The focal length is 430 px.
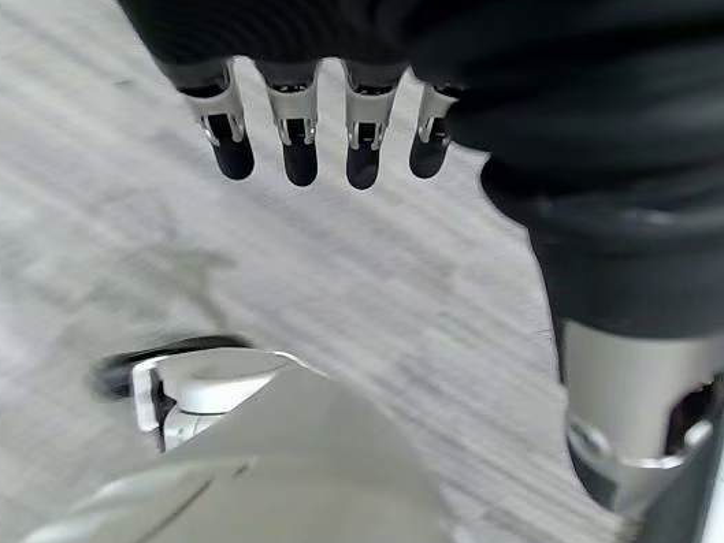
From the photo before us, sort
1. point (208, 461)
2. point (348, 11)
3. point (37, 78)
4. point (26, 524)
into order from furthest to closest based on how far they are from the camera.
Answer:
1. point (37, 78)
2. point (26, 524)
3. point (208, 461)
4. point (348, 11)

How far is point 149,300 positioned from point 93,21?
422 mm

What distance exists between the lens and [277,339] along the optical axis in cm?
62.0

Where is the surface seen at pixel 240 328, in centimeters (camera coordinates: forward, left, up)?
(60.9, 17.4, -8.2)

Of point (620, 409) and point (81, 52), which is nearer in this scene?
point (620, 409)

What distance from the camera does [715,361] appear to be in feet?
0.240

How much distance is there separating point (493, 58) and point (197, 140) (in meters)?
0.658

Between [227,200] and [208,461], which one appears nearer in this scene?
[208,461]

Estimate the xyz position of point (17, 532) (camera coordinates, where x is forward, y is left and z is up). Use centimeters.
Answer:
(51.0, 41.5, -31.5)

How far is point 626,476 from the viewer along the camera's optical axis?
3.54 inches

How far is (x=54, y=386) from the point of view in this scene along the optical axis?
0.543 meters

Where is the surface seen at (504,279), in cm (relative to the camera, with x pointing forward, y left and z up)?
(73.2, -24.2, -1.4)

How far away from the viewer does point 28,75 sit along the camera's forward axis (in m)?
0.596

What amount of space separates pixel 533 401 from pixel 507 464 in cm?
11.0

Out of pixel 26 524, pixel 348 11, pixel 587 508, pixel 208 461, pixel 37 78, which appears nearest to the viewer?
pixel 348 11

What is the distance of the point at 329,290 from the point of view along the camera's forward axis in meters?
0.650

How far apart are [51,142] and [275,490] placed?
60.9 centimetres

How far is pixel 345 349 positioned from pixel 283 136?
0.502 meters

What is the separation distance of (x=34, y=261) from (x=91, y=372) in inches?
6.40

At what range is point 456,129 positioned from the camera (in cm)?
6.9

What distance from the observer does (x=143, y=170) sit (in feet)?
2.004

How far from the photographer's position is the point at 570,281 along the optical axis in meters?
0.064
